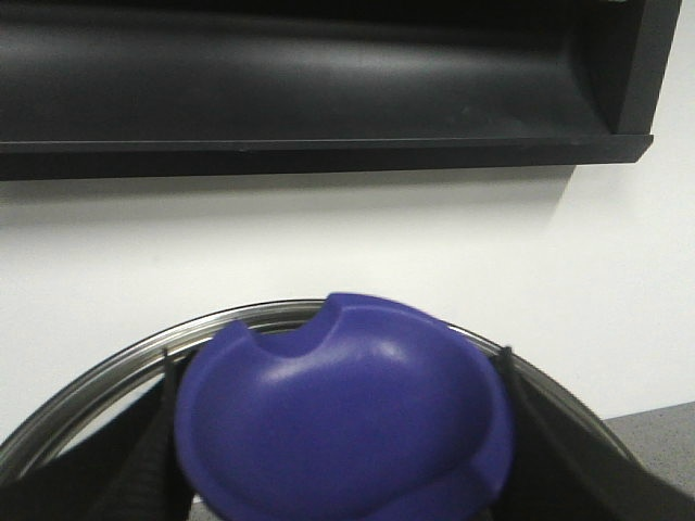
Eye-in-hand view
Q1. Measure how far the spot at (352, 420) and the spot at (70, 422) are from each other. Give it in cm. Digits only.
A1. 11

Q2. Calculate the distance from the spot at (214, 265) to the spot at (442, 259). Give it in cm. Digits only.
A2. 19

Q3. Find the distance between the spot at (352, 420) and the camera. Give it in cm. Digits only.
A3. 10

